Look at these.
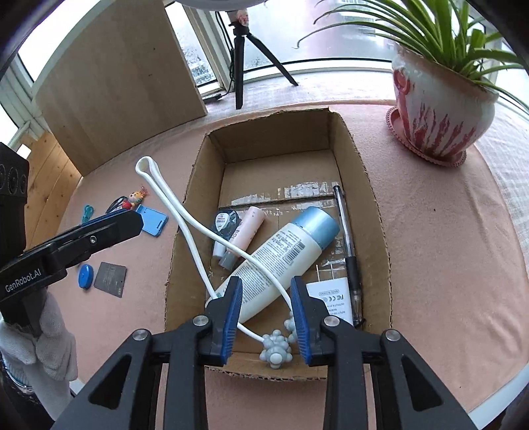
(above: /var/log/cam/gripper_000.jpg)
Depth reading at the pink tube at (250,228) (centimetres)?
21.0 cm, roughly.
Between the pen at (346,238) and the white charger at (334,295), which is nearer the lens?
The white charger.
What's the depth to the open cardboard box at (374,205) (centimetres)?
Roughly 14.4 cm.
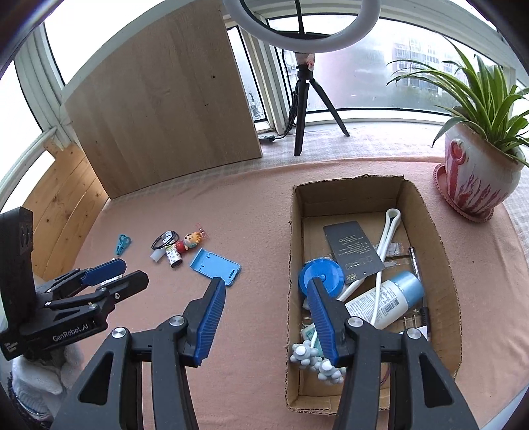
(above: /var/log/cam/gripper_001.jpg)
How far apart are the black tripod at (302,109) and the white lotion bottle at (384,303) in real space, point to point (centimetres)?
I'd say 36.4 cm.
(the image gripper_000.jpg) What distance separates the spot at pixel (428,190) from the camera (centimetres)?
Looks like 19.7 cm.
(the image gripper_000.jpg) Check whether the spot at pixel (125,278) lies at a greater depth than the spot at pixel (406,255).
yes
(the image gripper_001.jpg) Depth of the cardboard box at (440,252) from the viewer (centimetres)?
16.0 cm.
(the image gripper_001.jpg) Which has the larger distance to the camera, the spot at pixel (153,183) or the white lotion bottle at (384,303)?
the spot at pixel (153,183)
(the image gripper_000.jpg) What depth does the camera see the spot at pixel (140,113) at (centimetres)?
Its depth is about 37.1 cm.
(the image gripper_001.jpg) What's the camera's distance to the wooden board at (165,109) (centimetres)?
I'd estimate 36.2 cm.
